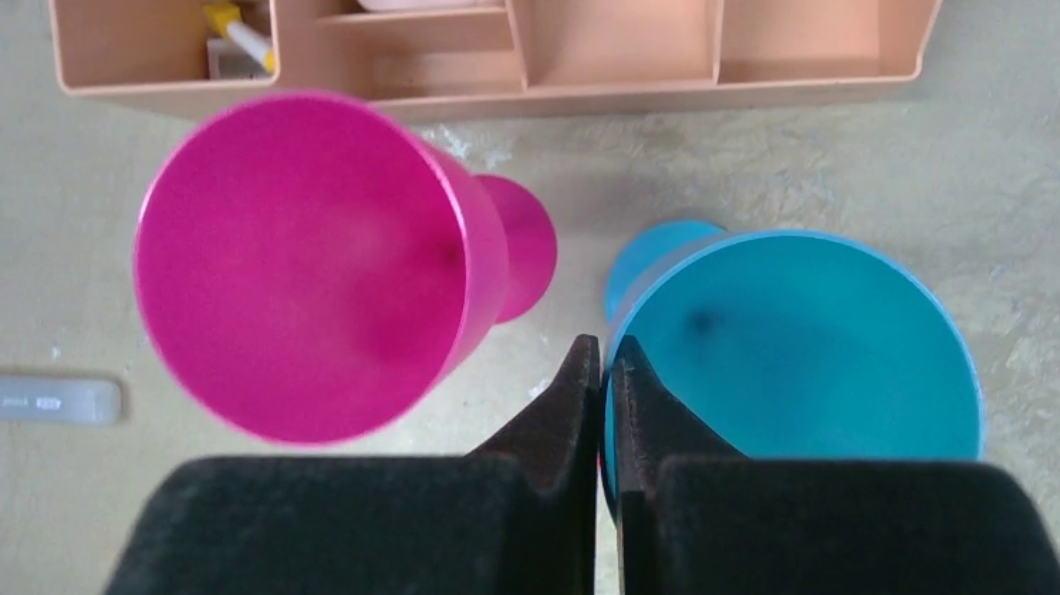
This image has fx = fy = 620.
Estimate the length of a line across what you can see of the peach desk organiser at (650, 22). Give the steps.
Physical size ~ 32.9 cm
Opposite edges: (54, 27), (931, 27)
Apparent size = 931 - 54 = 877 px
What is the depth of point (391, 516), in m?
0.032
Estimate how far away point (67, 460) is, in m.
0.330
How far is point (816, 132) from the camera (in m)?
0.294
